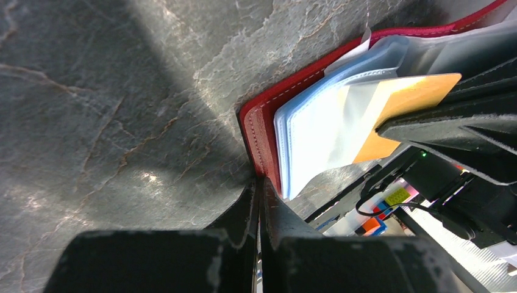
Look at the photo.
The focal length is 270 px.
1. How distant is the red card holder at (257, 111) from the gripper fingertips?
About 2.2 inches
